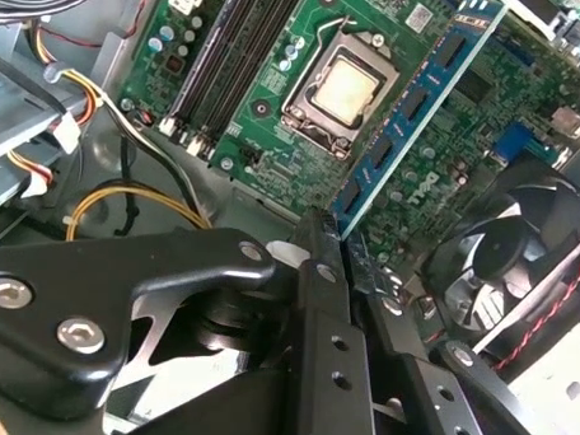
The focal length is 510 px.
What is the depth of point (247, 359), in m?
0.117
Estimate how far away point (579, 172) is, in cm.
28.3
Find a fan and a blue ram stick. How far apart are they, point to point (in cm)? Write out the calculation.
Fan: pixel (482, 272), depth ≈ 26.3 cm
Blue ram stick: pixel (476, 19), depth ≈ 14.9 cm
Difference in the image plane ≈ 8.7 cm
Depth difference = 26.3 - 14.9 = 11.4 cm
Total distance = √(difference in the image plane² + depth difference²) = √(8.7² + 11.4²) = 14.3 cm
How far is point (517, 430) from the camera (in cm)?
10.1
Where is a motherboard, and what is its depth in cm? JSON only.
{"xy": [284, 79], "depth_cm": 31.0}
